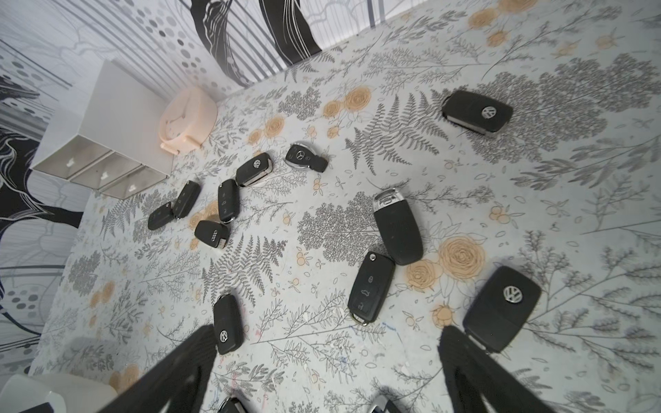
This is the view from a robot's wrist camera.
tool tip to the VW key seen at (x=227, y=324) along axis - 135 millimeters.
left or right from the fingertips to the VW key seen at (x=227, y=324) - Left.
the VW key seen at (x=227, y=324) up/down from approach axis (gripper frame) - Down by 165 millimeters.
